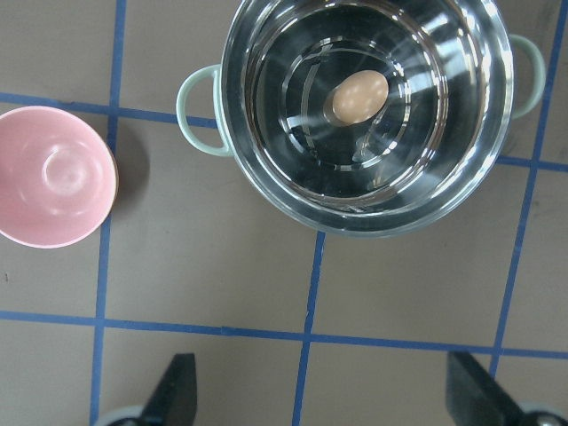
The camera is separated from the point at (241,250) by 46.2 centimeters.
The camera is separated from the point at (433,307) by 49.2 centimeters.
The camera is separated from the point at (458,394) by 13.6 centimeters.
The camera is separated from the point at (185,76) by 43.1 centimeters.
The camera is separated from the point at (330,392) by 49.7 centimeters.
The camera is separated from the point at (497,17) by 31.7 centimeters.
